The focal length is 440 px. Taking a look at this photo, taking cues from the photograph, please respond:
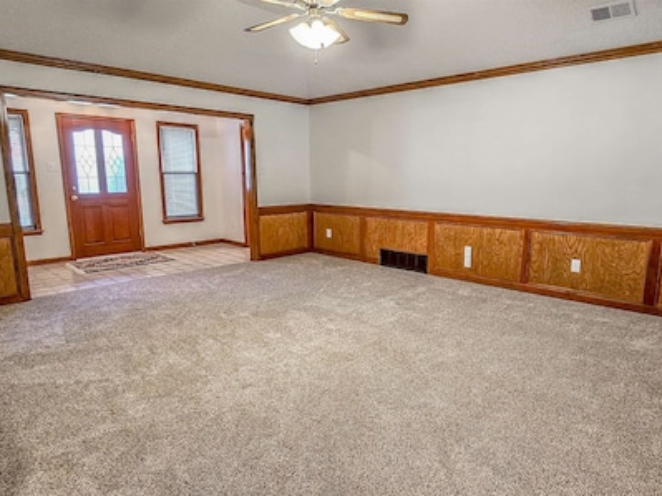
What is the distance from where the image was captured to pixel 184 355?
3000mm

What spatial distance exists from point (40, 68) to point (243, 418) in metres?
3.94

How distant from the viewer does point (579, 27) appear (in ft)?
11.2

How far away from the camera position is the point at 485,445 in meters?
1.90

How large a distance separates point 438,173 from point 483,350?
2657 millimetres

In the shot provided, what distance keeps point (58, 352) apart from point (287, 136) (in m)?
4.17

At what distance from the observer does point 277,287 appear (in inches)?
185

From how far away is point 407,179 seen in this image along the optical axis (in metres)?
5.39

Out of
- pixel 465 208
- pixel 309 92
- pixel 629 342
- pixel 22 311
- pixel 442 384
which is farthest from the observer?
pixel 309 92

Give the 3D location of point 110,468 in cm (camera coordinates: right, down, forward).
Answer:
(-89, 90, 188)

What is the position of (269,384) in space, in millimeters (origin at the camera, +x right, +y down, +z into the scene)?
(-339, 778, 2556)

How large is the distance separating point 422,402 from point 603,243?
104 inches

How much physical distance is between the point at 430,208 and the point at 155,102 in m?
3.33

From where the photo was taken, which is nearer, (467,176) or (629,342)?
(629,342)

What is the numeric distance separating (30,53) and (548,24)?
14.8 feet

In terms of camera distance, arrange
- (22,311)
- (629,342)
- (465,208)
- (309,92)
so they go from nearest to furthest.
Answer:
(629,342) < (22,311) < (465,208) < (309,92)

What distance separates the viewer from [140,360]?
2941 mm

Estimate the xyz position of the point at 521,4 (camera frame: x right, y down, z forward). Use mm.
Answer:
(1512, -1922, 3346)

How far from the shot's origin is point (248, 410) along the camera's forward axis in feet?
7.47

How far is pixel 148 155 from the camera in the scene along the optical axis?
6.98 meters

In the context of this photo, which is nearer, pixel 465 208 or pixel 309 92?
pixel 465 208

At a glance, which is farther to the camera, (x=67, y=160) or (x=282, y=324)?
(x=67, y=160)

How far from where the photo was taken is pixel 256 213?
20.0 ft
